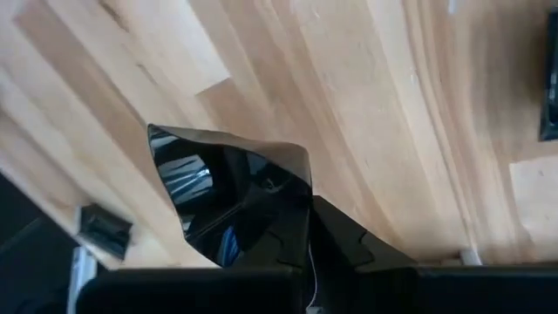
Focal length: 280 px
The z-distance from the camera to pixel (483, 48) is 13.9 cm.
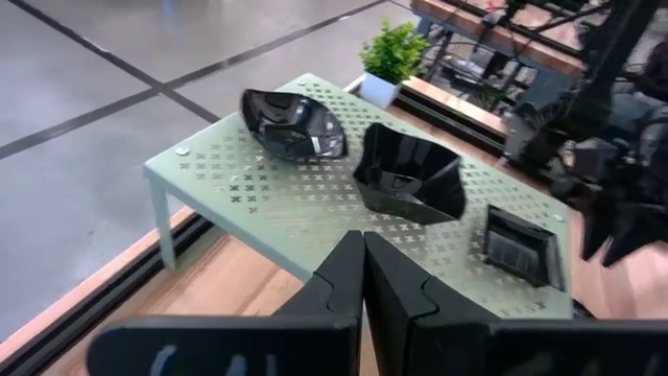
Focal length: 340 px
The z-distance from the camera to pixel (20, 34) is 204.9 cm.
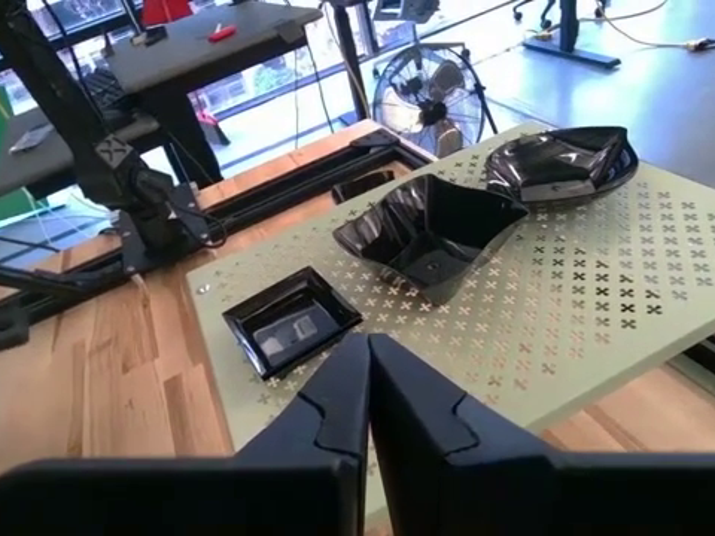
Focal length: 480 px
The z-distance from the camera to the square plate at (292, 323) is 27.8 cm.
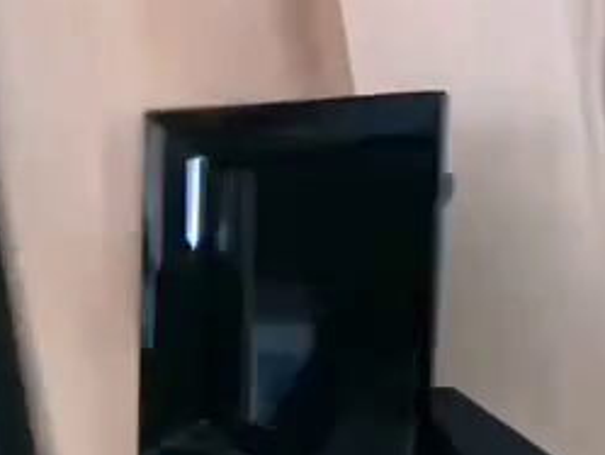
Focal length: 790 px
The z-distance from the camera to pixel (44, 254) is 17.7 cm.
